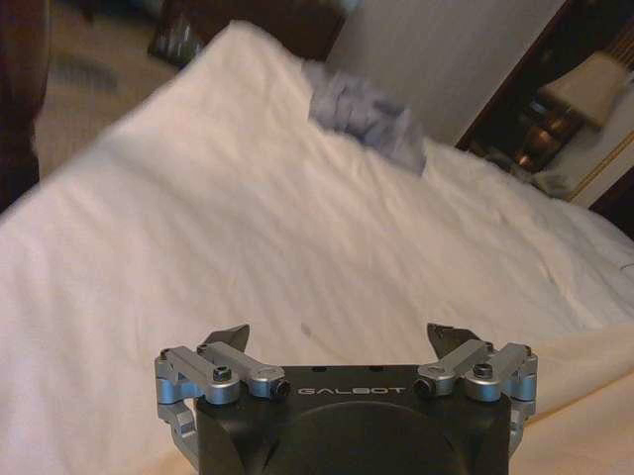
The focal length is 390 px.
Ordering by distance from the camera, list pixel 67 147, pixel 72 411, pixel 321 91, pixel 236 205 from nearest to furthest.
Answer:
pixel 72 411 < pixel 236 205 < pixel 321 91 < pixel 67 147

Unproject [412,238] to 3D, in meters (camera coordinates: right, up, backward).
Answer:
(0.191, 0.007, -0.785)

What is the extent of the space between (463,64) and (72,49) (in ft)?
9.708

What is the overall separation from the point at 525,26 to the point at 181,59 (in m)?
2.791

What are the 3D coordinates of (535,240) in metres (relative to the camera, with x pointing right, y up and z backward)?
(0.648, 0.004, -1.152)

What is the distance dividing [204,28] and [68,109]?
4.856 ft

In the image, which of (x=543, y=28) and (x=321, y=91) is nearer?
(x=321, y=91)

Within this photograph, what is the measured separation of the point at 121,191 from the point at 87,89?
172.6 centimetres

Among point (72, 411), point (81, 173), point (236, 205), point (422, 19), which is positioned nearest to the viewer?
point (72, 411)

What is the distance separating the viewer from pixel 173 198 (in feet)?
1.606

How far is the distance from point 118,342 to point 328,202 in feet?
1.496

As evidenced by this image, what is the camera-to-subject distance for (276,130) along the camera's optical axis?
826 millimetres

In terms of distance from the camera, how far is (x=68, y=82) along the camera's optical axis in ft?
5.826

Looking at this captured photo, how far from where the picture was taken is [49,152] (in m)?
1.368

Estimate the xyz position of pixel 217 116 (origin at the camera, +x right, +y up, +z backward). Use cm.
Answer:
(-18.7, 23.6, -72.7)

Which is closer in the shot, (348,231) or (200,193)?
(200,193)

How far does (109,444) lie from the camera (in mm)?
261

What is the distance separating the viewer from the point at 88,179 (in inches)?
17.74

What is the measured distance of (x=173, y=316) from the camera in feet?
1.185

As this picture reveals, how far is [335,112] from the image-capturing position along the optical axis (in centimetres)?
102.9

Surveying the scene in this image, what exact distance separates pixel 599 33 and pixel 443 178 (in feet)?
9.227

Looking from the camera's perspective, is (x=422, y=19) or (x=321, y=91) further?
(x=422, y=19)

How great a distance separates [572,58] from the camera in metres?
3.108
